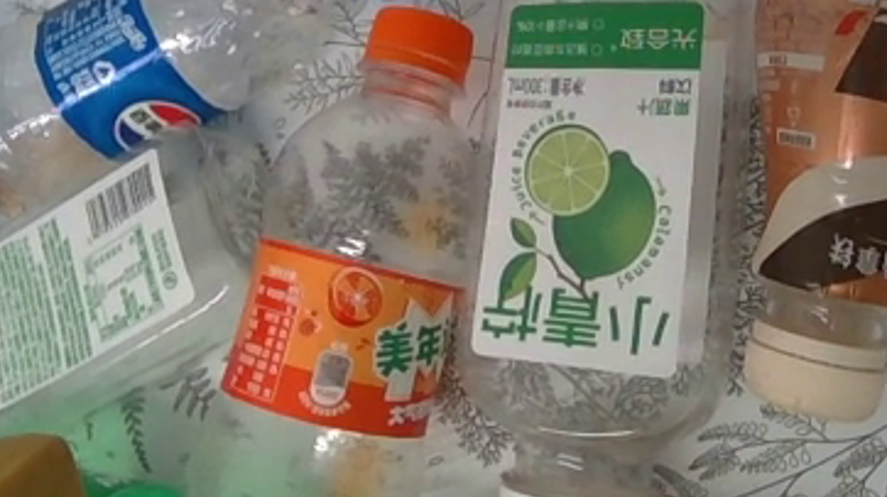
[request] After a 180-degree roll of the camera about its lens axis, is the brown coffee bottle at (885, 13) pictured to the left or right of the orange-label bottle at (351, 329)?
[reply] left
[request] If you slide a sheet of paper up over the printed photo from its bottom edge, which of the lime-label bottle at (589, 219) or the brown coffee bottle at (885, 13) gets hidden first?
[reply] the lime-label bottle
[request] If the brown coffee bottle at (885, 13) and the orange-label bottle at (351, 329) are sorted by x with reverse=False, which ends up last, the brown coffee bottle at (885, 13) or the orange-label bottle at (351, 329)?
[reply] the brown coffee bottle
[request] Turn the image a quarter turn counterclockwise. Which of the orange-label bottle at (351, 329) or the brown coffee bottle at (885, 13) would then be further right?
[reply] the orange-label bottle
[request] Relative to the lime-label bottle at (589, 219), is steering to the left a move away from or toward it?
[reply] away from
